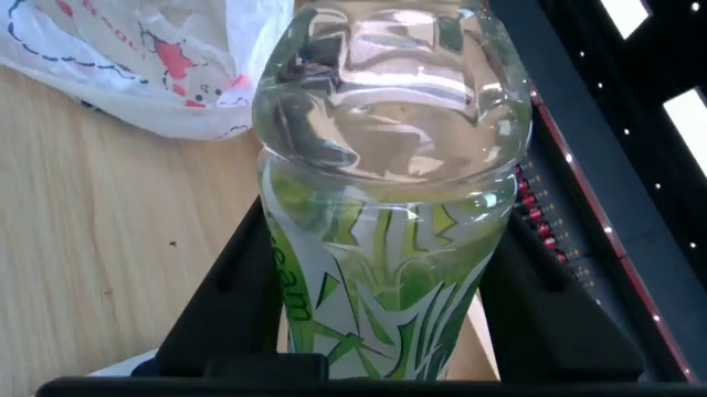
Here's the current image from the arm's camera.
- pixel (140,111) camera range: 24.6 centimeters
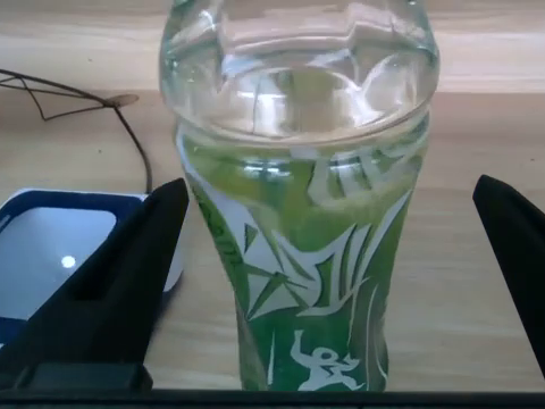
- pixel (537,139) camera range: 31.7 centimeters
